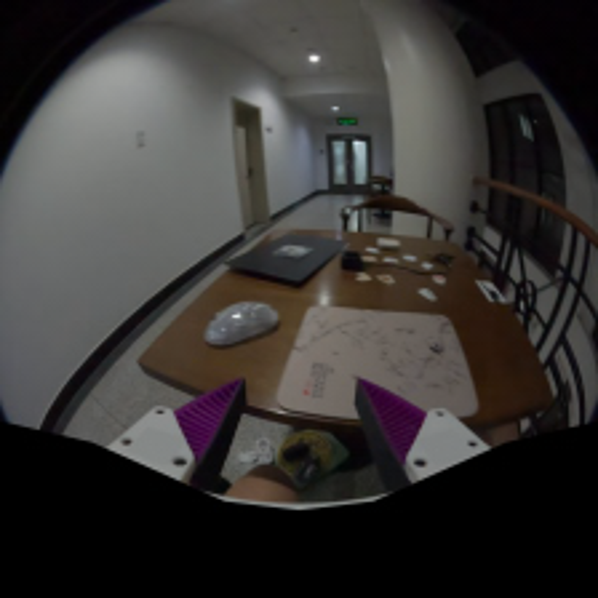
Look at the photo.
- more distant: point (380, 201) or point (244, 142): Point (244, 142)
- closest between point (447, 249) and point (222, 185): Point (447, 249)
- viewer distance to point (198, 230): 2.04 m
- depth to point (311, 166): 5.11 m
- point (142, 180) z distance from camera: 1.24 m
